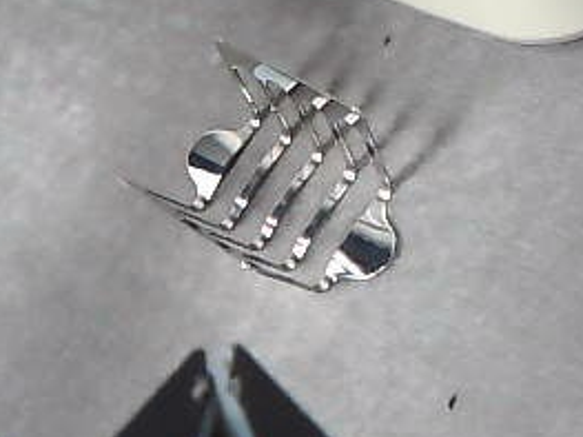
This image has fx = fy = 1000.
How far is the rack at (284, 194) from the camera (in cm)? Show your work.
Physical size ≈ 8.4 cm
Opposite edges: (239, 257), (341, 101)
Apparent size = √((341 - 239)² + (257 - 101)²) = 186 px
Depth = focal length · physical size / apparent size = 1000 · 8.4 / 186 = 45.2 cm
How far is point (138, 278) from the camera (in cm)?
46.6
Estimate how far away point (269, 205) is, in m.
0.450
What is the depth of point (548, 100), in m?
0.412
